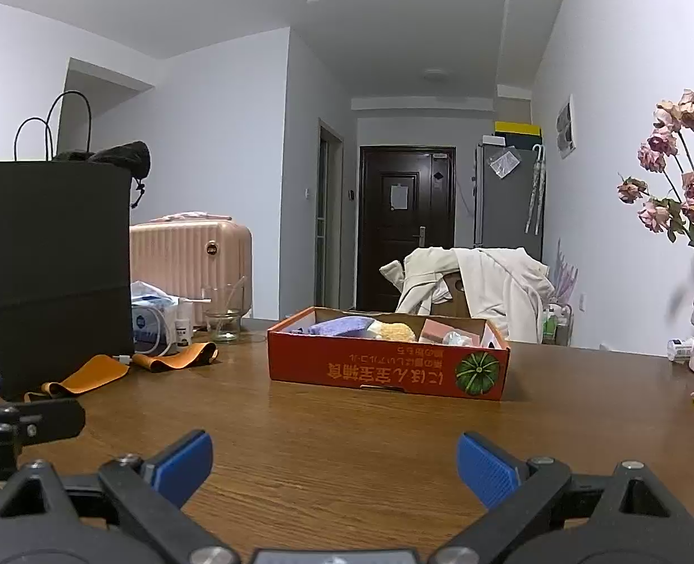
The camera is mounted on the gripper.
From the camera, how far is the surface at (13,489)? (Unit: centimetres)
Roughly 6.0 cm
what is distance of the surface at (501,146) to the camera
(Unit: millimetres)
Roughly 3069 mm
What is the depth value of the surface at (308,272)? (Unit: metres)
Roughly 3.808 m
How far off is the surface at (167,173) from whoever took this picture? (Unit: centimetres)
Roughly 331.3 cm
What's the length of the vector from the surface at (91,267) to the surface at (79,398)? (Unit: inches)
Roughly 8.0 in
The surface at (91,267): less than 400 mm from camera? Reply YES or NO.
NO
